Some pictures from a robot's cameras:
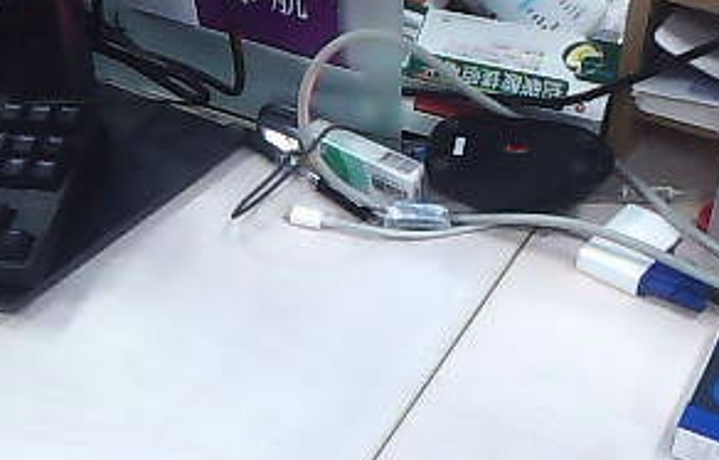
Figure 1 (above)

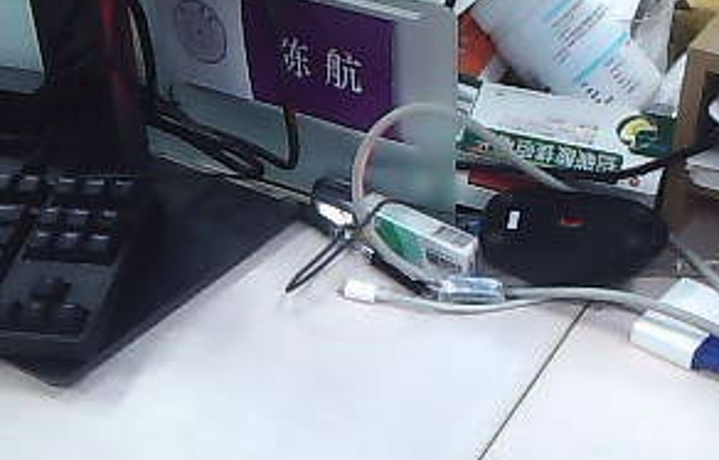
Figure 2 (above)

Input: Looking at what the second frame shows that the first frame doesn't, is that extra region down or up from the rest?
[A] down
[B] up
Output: B
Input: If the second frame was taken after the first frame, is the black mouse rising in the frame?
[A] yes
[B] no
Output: B
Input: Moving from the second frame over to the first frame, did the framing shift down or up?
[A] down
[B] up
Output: A
